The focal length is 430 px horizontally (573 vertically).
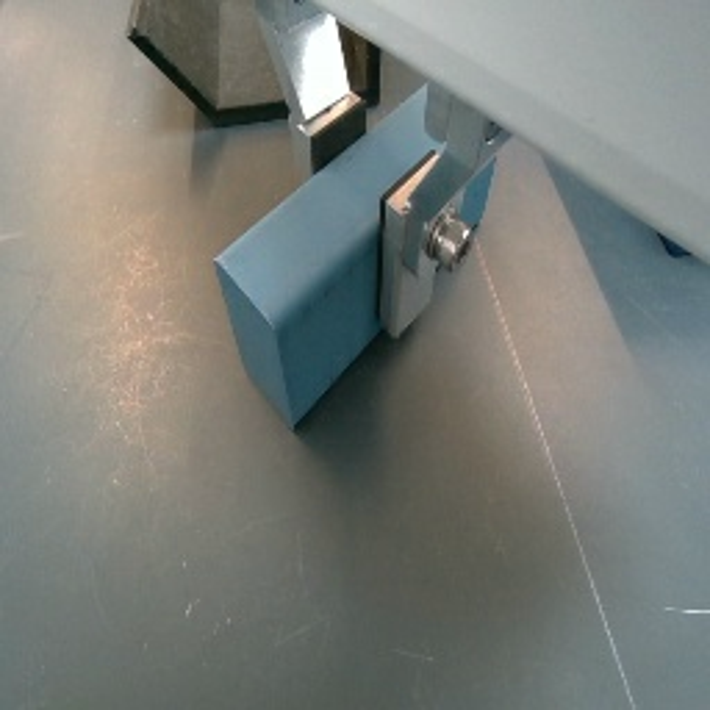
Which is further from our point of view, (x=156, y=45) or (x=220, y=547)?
(x=156, y=45)

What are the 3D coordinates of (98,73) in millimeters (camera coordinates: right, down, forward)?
(-131, -111, 226)

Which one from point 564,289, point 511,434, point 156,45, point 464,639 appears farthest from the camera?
point 156,45

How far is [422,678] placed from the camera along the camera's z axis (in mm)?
104

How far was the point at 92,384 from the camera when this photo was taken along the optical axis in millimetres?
142

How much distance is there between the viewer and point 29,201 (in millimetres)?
183

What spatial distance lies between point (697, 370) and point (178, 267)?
0.183m

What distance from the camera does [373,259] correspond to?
0.133m

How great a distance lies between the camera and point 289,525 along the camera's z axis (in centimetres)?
12.1

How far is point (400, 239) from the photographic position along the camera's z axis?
0.123 meters

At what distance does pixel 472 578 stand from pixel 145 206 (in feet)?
0.533

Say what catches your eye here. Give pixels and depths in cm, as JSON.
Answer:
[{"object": "bar", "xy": [312, 287], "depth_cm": 11.9}]

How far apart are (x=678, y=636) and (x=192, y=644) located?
0.122 m

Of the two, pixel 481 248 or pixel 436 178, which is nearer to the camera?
pixel 436 178

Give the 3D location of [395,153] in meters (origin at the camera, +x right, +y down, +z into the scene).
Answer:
(0.016, -0.049, 0.141)

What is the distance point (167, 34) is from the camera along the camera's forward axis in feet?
0.616

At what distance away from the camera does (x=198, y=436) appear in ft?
0.437
